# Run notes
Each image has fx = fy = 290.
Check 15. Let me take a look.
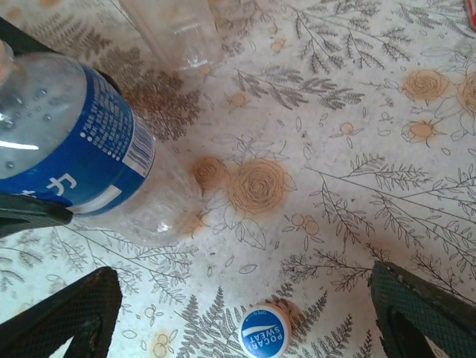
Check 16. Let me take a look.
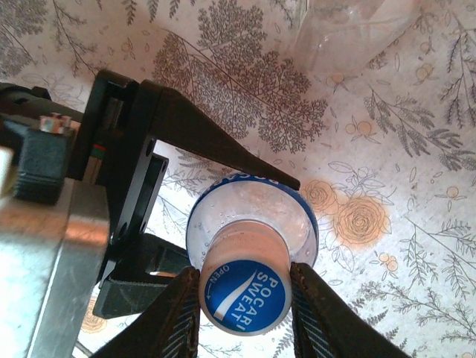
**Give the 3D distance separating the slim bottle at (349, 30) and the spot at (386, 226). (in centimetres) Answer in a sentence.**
I'd say 16.3cm.

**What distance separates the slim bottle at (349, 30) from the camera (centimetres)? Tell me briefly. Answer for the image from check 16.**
Depth: 23.1cm.

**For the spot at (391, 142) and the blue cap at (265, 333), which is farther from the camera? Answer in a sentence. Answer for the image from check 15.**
The spot at (391, 142) is further.

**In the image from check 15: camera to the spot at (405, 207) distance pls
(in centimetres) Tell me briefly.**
Roughly 18.3cm.

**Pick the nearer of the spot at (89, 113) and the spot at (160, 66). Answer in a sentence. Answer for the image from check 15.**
The closer one is the spot at (89, 113).

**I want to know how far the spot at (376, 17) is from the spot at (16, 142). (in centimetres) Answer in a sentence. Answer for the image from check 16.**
It comes to 26.0cm.

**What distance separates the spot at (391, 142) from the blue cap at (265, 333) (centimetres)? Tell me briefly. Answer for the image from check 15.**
About 14.9cm.

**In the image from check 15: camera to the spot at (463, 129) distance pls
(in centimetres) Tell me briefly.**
19.2cm from the camera.

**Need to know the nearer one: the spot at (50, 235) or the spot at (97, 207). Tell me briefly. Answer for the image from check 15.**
The spot at (97, 207), by the look of it.

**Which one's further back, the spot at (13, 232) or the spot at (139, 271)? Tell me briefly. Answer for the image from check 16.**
the spot at (139, 271)

